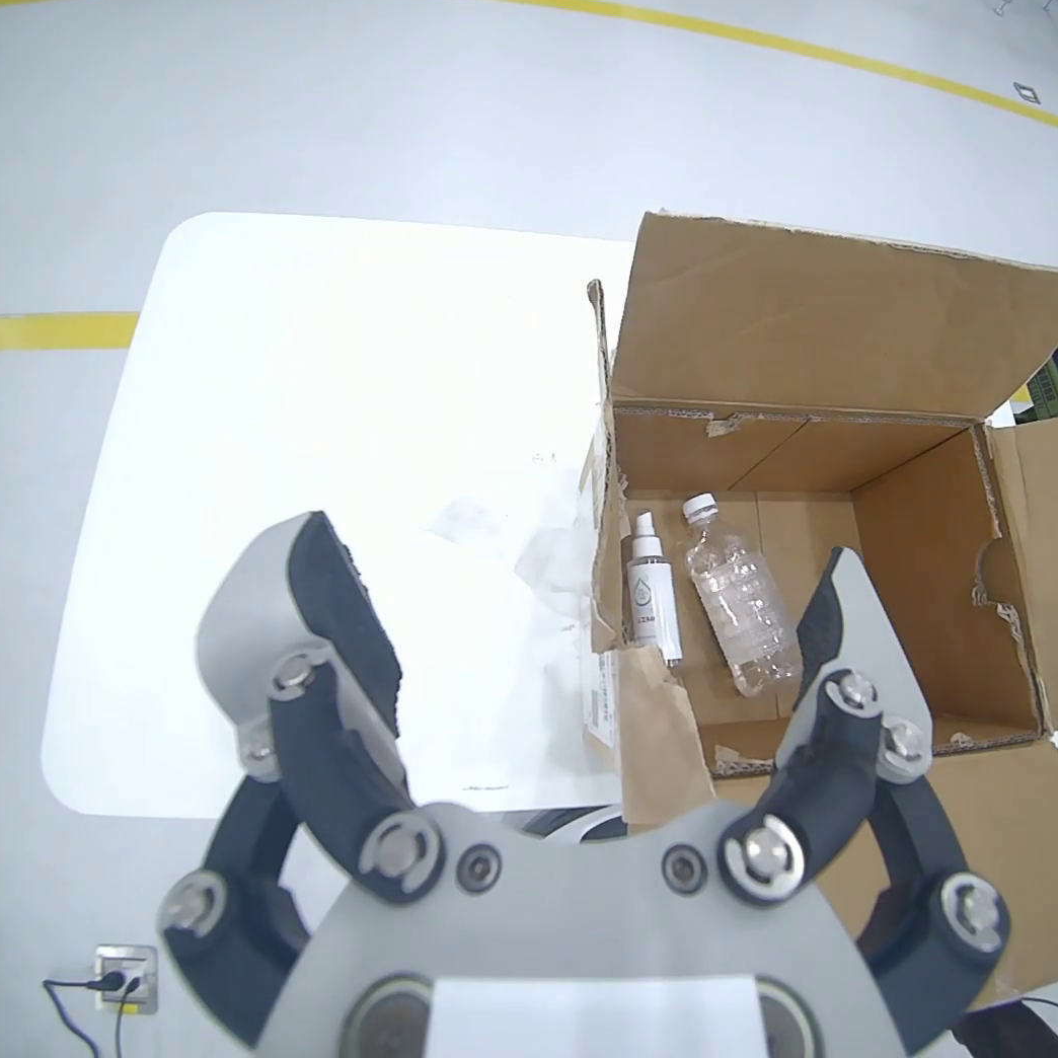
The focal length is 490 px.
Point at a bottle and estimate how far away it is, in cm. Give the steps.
Position in the image: (755, 632)
Edge pixels: (698, 495), (776, 682)
Span in pixels = √((776 − 698)² + (682 − 495)²) = 203 px
Actual span ≈ 17.4 cm
Distance from the camera = focal length × actual span ÷ span in pixels = 490 × 17.4 ÷ 203 = 42.0 cm
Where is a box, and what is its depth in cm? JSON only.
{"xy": [814, 379], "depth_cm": 32.3}
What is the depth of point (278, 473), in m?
0.44
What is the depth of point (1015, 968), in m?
0.21
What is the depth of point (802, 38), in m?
1.70
